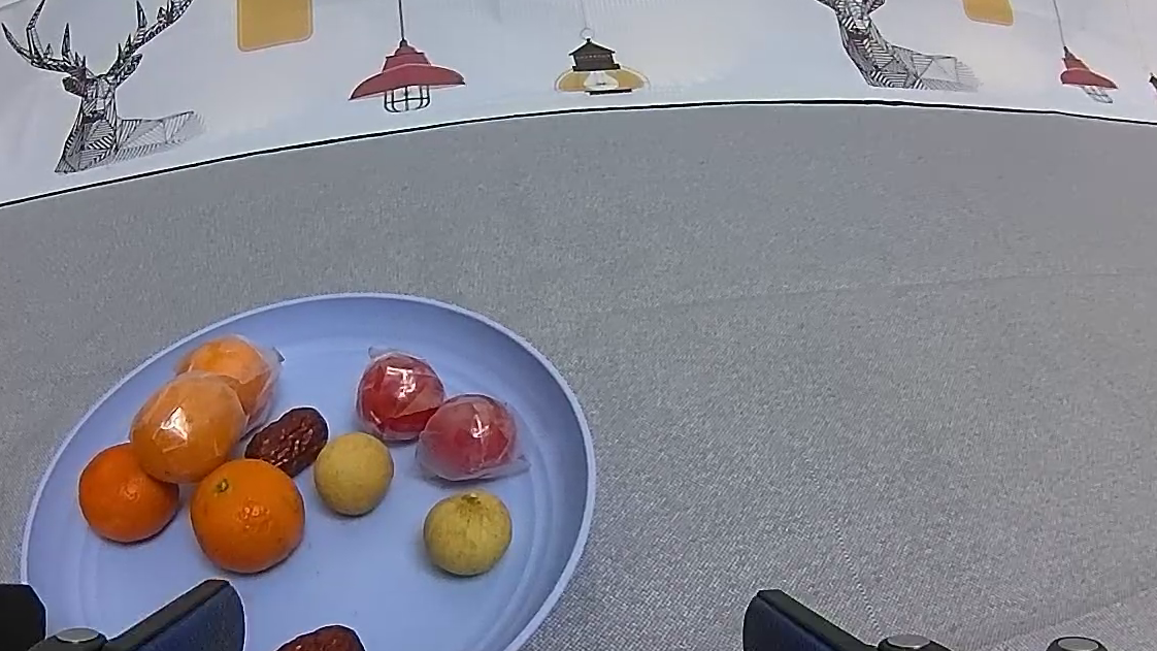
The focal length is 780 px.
Input: For an observer way out past the deer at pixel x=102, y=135 and the yellow fruit at pixel x=355, y=466, facing the camera, which would be the foreground object, the yellow fruit at pixel x=355, y=466 or the deer?
Output: the deer
Input: If the deer were packed so it is in the same image column as the yellow fruit at pixel x=355, y=466, would that mean pushing it right?
Output: yes
Input: From the camera's view, a person staring at the deer hears 'look at the yellow fruit at pixel x=355, y=466'. Which way do they turn, left or right?
Output: right
Input: If a flash went off at the camera, which object would its light reach first, the deer or the yellow fruit at pixel x=355, y=466?
Output: the yellow fruit
